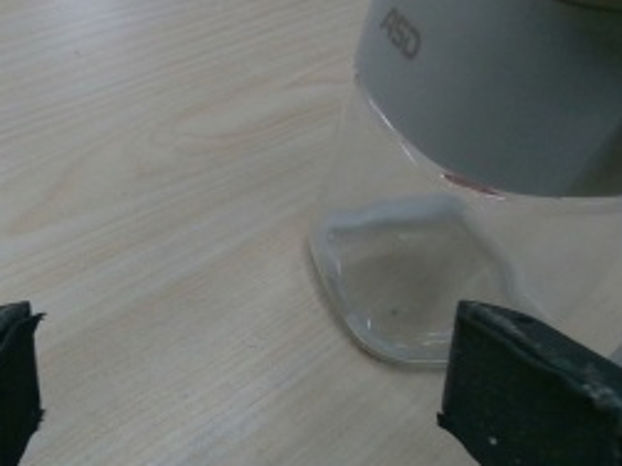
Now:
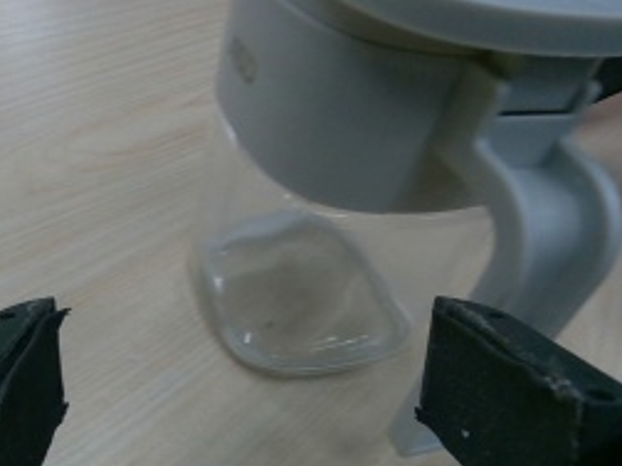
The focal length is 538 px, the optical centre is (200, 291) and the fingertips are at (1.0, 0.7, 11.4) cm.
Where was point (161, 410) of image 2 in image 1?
[287, 397]
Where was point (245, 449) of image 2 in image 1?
[375, 442]
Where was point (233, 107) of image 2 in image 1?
[381, 85]
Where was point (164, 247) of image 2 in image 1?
[279, 231]
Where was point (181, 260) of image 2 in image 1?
[297, 244]
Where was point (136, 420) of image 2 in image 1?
[262, 406]
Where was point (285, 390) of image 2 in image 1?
[413, 382]
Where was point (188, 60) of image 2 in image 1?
[289, 39]
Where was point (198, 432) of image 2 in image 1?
[326, 422]
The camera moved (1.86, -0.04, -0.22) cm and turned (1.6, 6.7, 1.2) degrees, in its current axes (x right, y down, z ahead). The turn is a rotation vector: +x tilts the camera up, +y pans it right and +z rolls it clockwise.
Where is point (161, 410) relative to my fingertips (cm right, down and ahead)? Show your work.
In image 1: (287, 397)
Lens distortion: small
Without the rotation = (287, 397) rotated by (-1.6, -6.7, -1.2) degrees = (226, 410)
Parallax in x = 226 - 161 = 65 px
Pixels from centre = 226 - 200 = 26 px
Depth = (focal length × move right - pixels from centre × move ahead) / parallax = (538 × 1.86 - 26 × (-0.22)) / 65 = (1000.68 - (-5.72)) / 65 = 1006.4 / 65 = 15.5 cm
Right of the camera = (x - centre x) × depth / focal length = (161 - 200) × 15.5 / 538 = -1.1 cm
Down from the camera = (y - centre y) × depth / focal length = (410 - 291) × 15.5 / 538 = 3.4 cm
From the fingertips = (right, down, depth) - fingertips = (-1.1, 3.4, 15.5) - (1.0, 0.7, 11.4) = (-2.1, 2.7, 4.1) cm
Between the fingers? no
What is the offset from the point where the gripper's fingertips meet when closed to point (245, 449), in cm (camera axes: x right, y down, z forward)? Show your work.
In image 1: (375, 442)
Lens distortion: small
Without the rotation = (375, 442) rotated by (-1.6, -6.7, -1.2) degrees = (312, 450)
Parallax in x = 312 - 245 = 67 px
Pixels from centre = 312 - 200 = 112 px
Depth = (focal length × move right - pixels from centre × move ahead) / parallax = (538 × 1.86 - 112 × (-0.22)) / 67 = (1000.68 - (-24.64)) / 67 = 1025.32 / 67 = 15.3 cm
Right of the camera = (x - centre x) × depth / focal length = (245 - 200) × 15.3 / 538 = 1.3 cm
Down from the camera = (y - centre y) × depth / focal length = (449 - 291) × 15.3 / 538 = 4.5 cm
From the fingertips = (right, down, depth) - fingertips = (1.3, 4.5, 15.3) - (1.0, 0.7, 11.4) = (0.3, 3.8, 3.9) cm
Between the fingers? no
